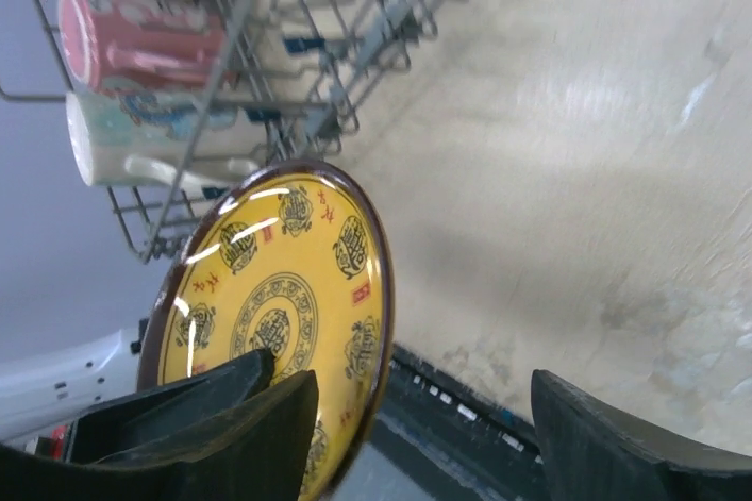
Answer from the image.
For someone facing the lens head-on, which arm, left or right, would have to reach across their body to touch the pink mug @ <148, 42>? left
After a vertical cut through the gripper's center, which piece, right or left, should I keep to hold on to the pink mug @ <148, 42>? left
